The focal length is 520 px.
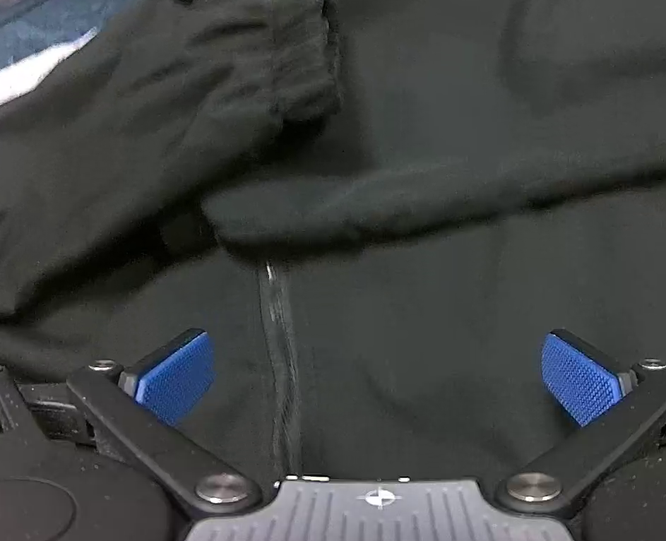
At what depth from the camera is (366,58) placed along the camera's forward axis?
25.3 cm

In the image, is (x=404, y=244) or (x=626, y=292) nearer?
(x=626, y=292)

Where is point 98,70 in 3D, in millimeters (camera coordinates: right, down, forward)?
(-159, -128, 312)

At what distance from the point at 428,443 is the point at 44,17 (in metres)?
0.994

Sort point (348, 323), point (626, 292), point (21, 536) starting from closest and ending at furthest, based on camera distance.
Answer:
point (21, 536) → point (626, 292) → point (348, 323)

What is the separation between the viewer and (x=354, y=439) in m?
0.191

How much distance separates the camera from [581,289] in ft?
0.586

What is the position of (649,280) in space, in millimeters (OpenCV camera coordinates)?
(113, 6, 168)

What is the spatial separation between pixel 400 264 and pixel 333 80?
0.080 meters

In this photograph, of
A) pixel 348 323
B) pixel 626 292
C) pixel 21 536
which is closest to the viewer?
pixel 21 536

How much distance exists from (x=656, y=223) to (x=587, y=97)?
0.066 metres

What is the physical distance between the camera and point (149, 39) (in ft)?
1.065

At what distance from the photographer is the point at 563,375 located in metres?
0.116

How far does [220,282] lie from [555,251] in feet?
0.470

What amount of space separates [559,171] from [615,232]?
0.033 meters

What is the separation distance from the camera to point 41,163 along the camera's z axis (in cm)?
28.9

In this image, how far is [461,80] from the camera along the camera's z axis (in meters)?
0.232

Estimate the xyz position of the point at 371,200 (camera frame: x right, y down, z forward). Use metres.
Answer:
(0.015, -0.028, 0.214)

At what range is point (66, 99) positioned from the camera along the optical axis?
306 millimetres

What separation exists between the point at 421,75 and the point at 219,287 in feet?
0.449

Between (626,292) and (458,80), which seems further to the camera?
(458,80)

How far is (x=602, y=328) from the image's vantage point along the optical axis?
0.170 metres
